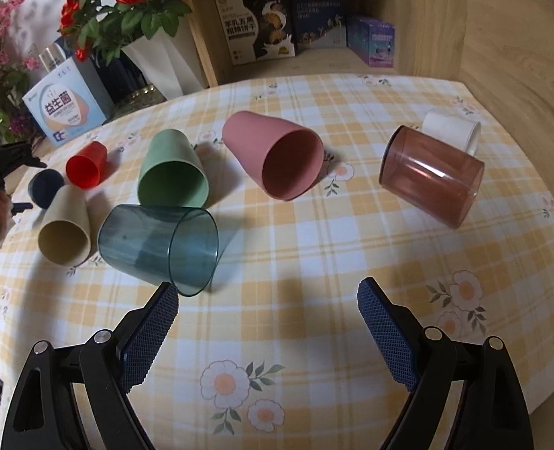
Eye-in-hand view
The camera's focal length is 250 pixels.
what is distance of the red cup at pixel (87, 165) to the camera
Measure in meters. Just the number.

0.312

what is distance of the surface at (98, 309) to the camera
Measure in meters. Just the number.

0.197

what is distance of the teal cup at pixel (157, 244) to the camera
Measure in meters. Just the number.

0.154

